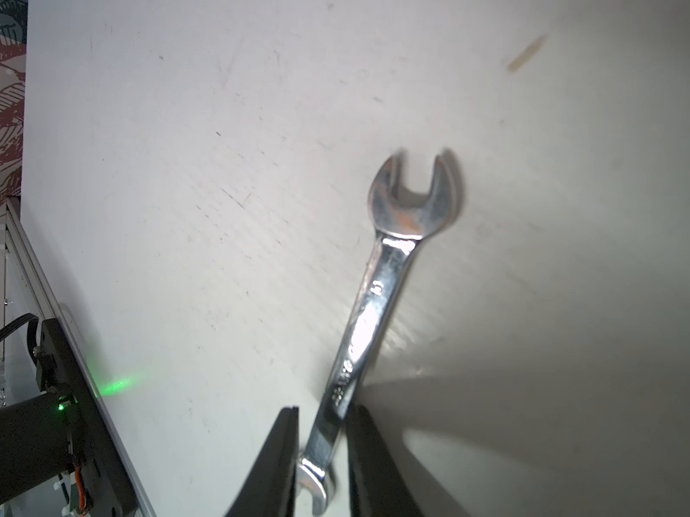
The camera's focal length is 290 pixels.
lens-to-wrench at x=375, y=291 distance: 0.084 meters
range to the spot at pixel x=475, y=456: 0.076 meters
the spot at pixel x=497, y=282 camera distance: 0.071 meters
